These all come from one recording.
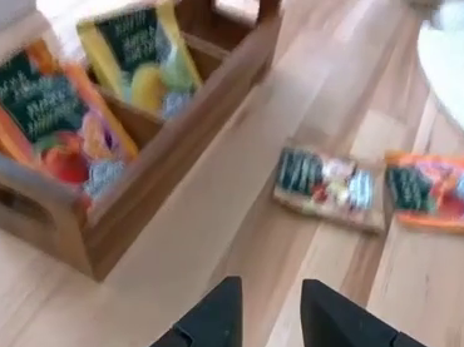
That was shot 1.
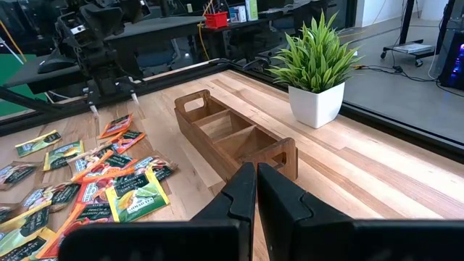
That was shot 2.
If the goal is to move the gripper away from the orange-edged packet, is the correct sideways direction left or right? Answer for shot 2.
Right
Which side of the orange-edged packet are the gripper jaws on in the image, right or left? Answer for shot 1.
Left
